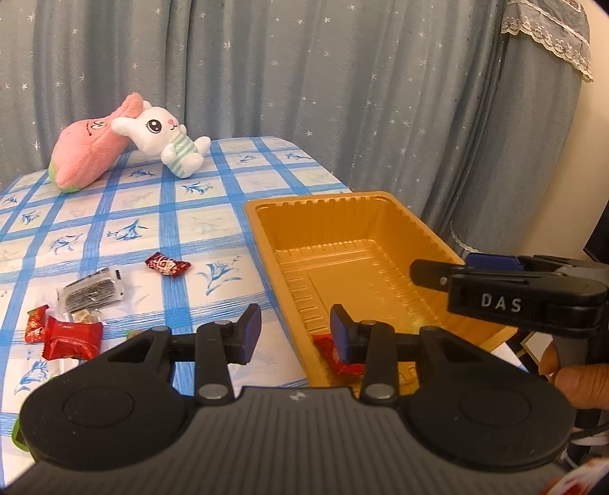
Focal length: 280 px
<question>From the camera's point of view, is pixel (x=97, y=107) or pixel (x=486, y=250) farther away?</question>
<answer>pixel (x=486, y=250)</answer>
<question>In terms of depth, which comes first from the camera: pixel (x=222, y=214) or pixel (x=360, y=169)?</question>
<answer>pixel (x=222, y=214)</answer>
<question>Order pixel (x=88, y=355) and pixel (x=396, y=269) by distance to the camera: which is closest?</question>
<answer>pixel (x=88, y=355)</answer>
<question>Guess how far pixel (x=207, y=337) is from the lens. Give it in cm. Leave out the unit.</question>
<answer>8.8</answer>
